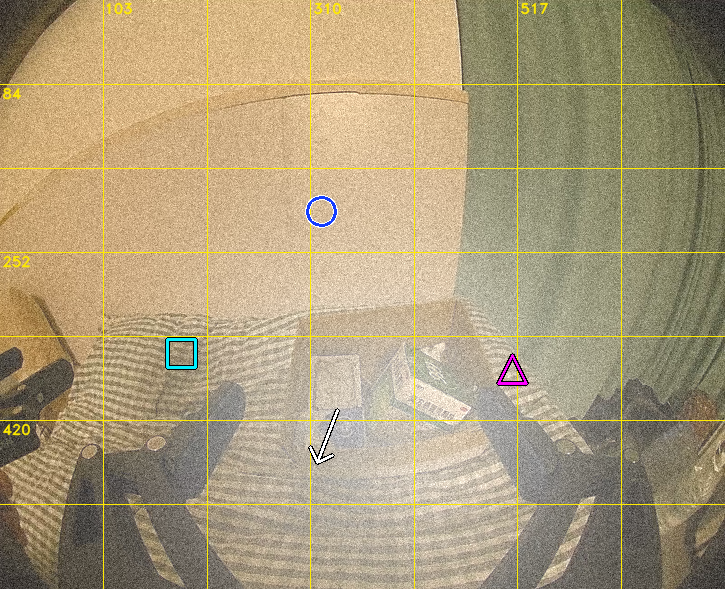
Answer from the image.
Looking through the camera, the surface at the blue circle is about 46cm away.
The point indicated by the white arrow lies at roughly 23cm from the camera.
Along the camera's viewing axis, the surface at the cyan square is 42cm out.
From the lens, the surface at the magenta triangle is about 38cm away.
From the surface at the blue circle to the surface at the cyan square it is 36cm.
